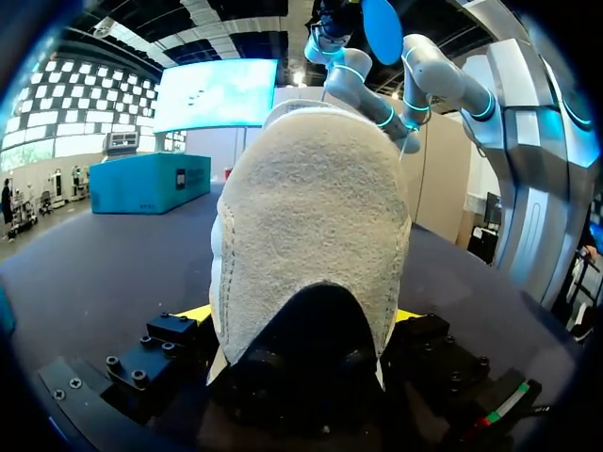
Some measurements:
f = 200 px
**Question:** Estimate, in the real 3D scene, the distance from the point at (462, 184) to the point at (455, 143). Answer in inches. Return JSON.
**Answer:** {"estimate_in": 22}

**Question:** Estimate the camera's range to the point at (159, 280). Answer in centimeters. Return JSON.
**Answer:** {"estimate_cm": 16}

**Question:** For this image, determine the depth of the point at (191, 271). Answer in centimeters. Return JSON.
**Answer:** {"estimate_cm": 18}

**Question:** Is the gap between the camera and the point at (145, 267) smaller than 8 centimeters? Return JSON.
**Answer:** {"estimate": false}

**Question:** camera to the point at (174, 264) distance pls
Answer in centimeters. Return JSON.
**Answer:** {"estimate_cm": 19}

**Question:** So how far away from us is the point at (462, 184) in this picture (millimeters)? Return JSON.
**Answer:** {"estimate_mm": 2035}

